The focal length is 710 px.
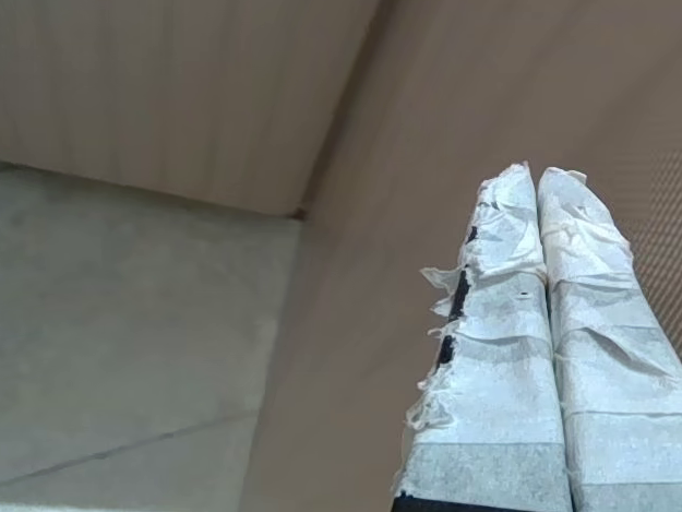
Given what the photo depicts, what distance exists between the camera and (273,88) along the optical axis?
63.8 centimetres

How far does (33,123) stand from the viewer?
0.74 meters

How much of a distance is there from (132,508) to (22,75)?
1.368ft

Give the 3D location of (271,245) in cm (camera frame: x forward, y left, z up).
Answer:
(89.3, 8.1, 1.4)

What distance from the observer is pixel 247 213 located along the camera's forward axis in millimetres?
900

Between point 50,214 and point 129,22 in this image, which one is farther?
point 50,214

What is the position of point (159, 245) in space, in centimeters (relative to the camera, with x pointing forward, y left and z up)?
(86.1, 20.1, 1.3)

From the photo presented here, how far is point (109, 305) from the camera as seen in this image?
2.695 feet

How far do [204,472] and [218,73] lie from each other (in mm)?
406

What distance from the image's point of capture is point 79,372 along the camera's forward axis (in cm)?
78.6

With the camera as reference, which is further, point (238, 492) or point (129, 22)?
point (238, 492)

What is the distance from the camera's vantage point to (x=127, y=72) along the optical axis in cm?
64.9

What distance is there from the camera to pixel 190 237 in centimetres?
87.2

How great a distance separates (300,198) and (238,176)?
7.3 cm

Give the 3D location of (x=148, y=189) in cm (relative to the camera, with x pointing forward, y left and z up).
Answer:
(84.1, 20.8, 7.5)

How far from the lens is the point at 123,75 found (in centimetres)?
65.3

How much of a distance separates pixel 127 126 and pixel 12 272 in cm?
21.4

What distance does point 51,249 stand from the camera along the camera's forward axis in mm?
833

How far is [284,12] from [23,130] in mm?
345

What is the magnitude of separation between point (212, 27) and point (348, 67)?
0.359 feet

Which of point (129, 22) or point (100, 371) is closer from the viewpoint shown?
point (129, 22)
